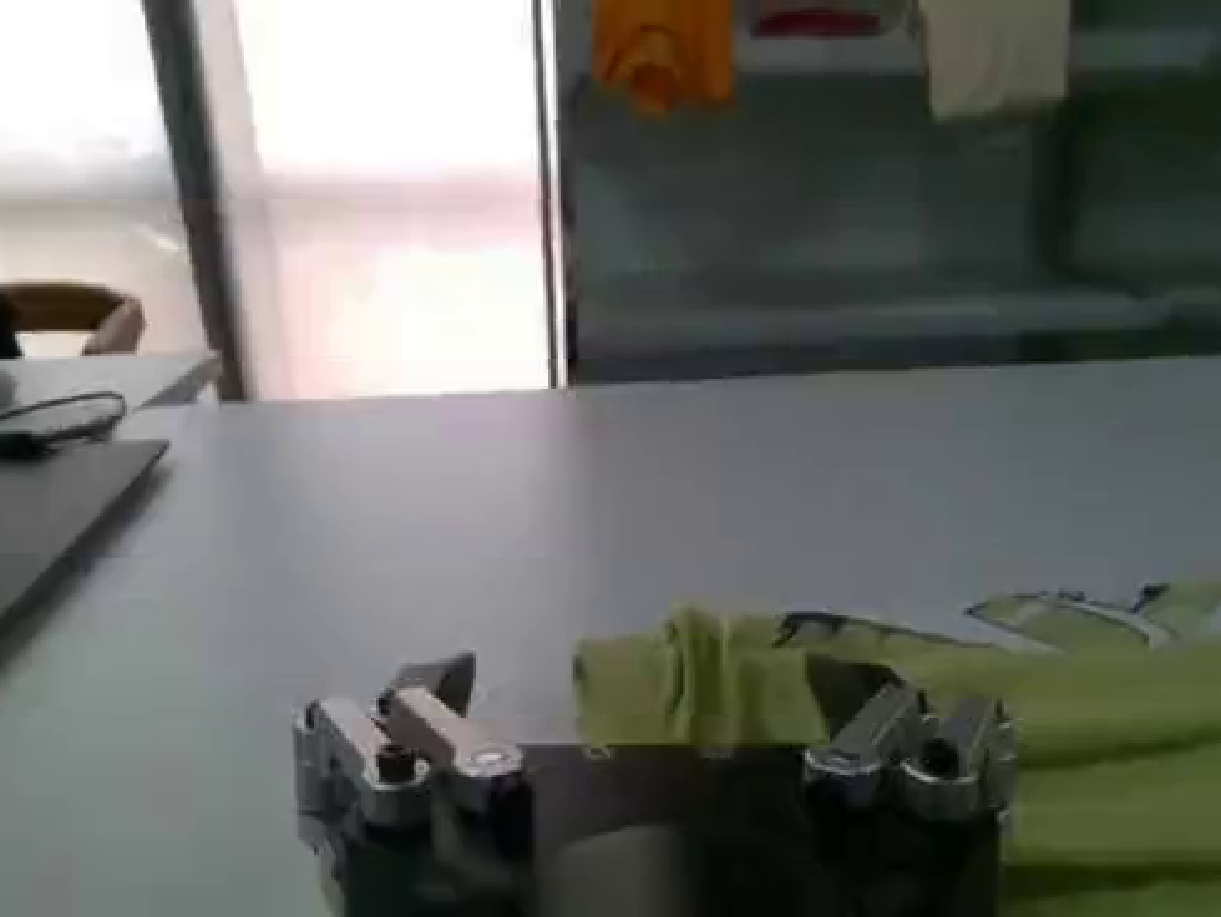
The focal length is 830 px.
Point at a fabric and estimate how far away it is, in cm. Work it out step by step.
Pixel: (666, 43)
Opposite edges: (594, 57), (731, 57)
Size in pixels = 731 - 594 = 137 px
Actual size ~ 17.6 cm
Depth = focal length * actual size / size in pixels = 830 * 17.6 / 137 = 106.6 cm
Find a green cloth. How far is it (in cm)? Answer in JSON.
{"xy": [1202, 798], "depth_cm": 21.5}
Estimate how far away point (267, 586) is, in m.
0.352
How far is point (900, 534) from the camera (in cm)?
38.1
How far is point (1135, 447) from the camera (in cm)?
48.2
